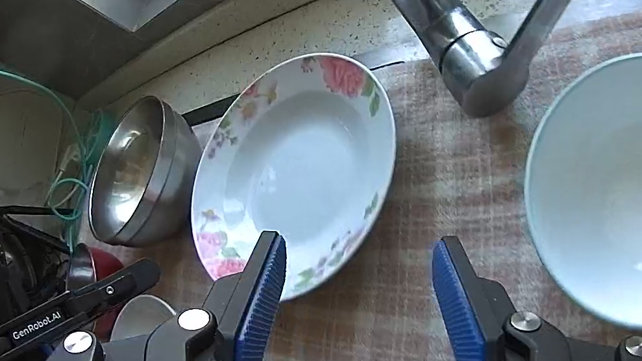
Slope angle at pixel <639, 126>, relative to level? 46°
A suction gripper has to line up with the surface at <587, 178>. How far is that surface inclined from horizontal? 45°
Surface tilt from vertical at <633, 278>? 33°
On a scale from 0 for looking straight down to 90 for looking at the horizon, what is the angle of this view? 40°
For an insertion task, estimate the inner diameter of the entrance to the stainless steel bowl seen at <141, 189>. 137 mm
